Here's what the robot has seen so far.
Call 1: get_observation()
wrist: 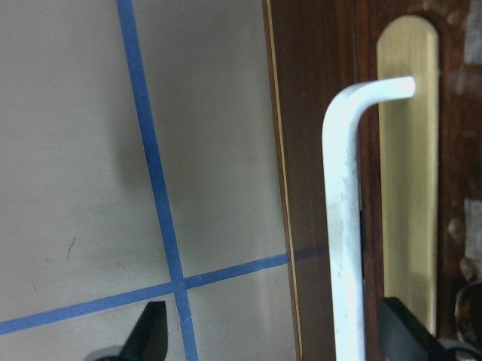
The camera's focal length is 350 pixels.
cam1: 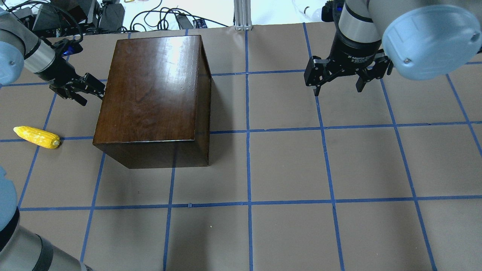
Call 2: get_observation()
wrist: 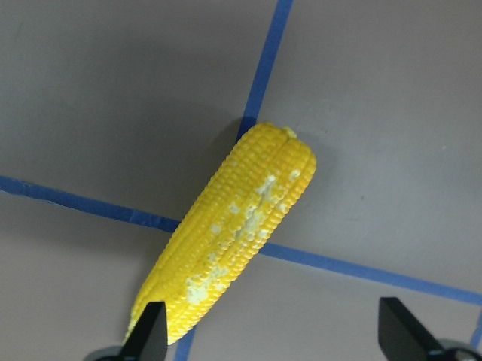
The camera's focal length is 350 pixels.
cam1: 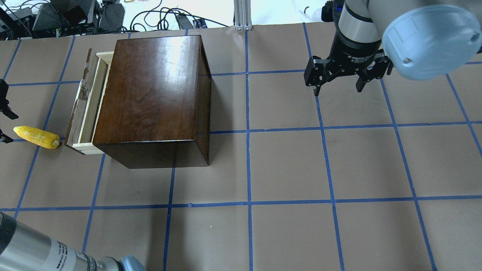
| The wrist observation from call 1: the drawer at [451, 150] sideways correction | 6 centimeters right |
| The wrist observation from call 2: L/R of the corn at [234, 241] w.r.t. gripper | Left |
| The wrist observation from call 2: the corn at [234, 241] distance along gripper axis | 5 centimeters |
